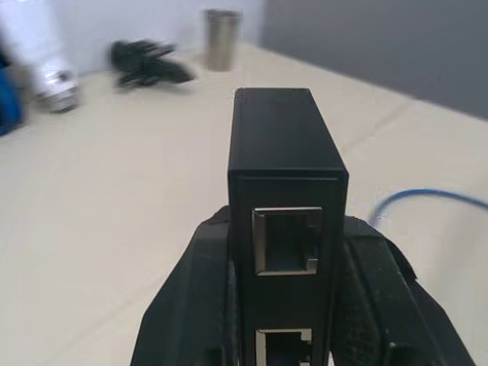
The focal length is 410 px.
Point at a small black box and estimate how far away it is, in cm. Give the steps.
Pixel: (287, 178)
Edge pixels: (231, 240), (342, 240)
Apparent size = 342 - 231 = 111 px
Actual size ~ 2.0 cm
Depth = focal length * actual size / apparent size = 410 * 2.0 / 111 = 7.4 cm
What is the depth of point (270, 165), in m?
0.07
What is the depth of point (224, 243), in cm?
7.6
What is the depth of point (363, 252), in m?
0.07
